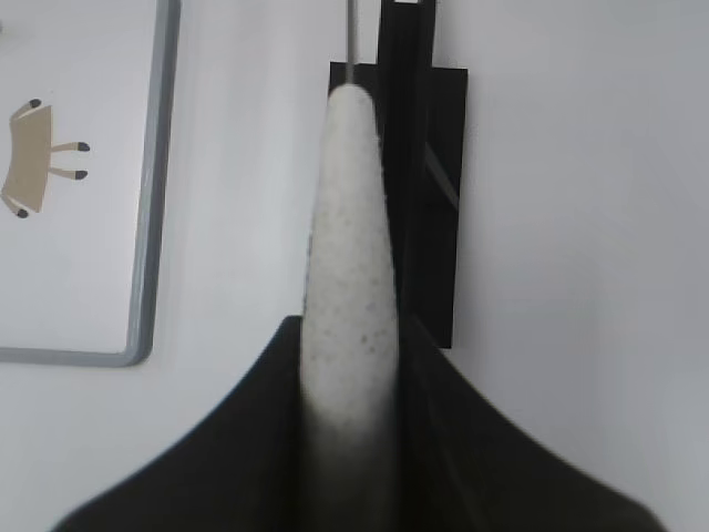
Can you tell if the surface at column 232, row 282 is closer to the camera than the surface at column 297, row 403? Answer yes or no.
No
The surface at column 240, row 498 or the surface at column 18, row 444, which one's closer?
The surface at column 240, row 498
Tell me if the surface at column 134, row 335 is beyond 20 in from the camera. Answer yes or no.
No
